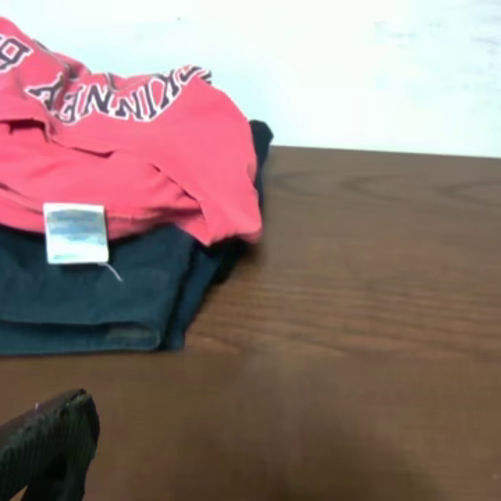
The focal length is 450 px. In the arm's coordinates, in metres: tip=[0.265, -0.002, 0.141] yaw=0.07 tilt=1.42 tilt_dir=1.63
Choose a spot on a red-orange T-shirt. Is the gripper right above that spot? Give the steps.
Red-orange T-shirt: at (74, 132)
Where the gripper would land: below the picture
Gap right in the picture ≈ -0.168 m
Gap up in the picture ≈ 0.252 m
Picture right, in the arm's axes = (cos(yaw), sin(yaw)) = (cos(0.07), sin(0.07)) = (0.998, 0.070)
Picture up, in the arm's axes = (-sin(yaw), cos(yaw)) = (-0.070, 0.998)
Move = gap right × picture right + gap up × picture up = -0.168 × (0.998, 0.070) + 0.252 × (-0.070, 0.998) = (-0.185, 0.240) m
Target = tip + move = (0.265, -0.002) + (-0.185, 0.240) = (0.080, 0.238) m
Distance to move = √((-0.185)² + 0.240²) = 0.303 m
Lined up (within 0.02 m)? 0.303 ≥ 0.02, so no
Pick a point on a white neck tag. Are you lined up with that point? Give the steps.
White neck tag: at (77, 231)
Where the gripper would land: below the picture
Gap right in the picture ≈ -0.133 m
Gap up in the picture ≈ 0.165 m
Picture right, in the arm's axes = (cos(yaw), sin(yaw)) = (cos(0.07), sin(0.07)) = (0.998, 0.070)
Picture up, in the arm's axes = (-sin(yaw), cos(yaw)) = (-0.070, 0.998)
Move = gap right × picture right + gap up × picture up = -0.133 × (0.998, 0.070) + 0.165 × (-0.070, 0.998) = (-0.144, 0.155) m
Target = tip + move = (0.265, -0.002) + (-0.144, 0.155) = (0.121, 0.153) m
Distance to move = √((-0.144)² + 0.155²) = 0.212 m
Lined up (within 0.02 m)? 0.212 ≥ 0.02, so no
